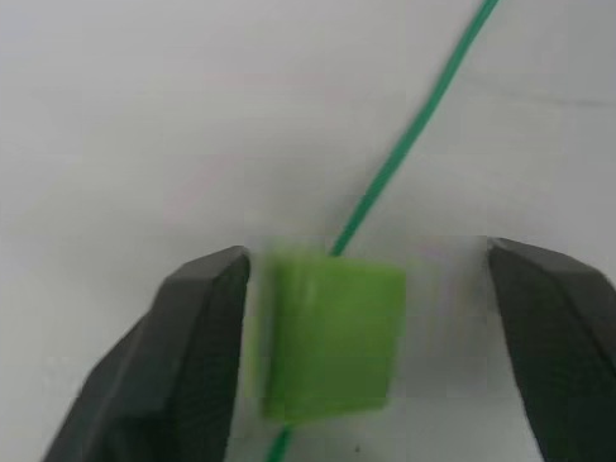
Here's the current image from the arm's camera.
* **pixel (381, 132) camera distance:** 10.9 centimeters
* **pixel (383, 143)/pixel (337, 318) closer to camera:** pixel (337, 318)
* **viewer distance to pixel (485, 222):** 10.3 centimeters
